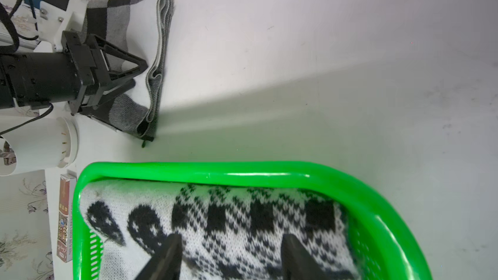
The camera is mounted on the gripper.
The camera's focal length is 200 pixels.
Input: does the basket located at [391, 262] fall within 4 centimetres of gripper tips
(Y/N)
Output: N
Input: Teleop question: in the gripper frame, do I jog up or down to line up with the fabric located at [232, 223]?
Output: down
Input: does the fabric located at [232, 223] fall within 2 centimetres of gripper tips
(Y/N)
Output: N
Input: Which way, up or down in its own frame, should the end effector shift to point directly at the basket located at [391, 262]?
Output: down
